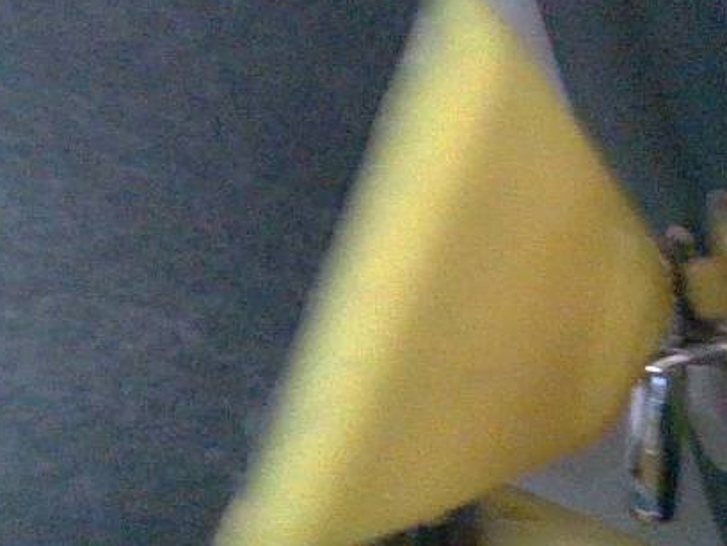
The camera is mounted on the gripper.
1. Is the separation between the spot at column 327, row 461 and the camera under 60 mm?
Yes.
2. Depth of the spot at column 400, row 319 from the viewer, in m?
0.034 m.
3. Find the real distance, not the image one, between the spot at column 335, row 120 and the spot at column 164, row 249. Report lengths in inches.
0.4 in.
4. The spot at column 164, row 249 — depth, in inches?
1.4 in.
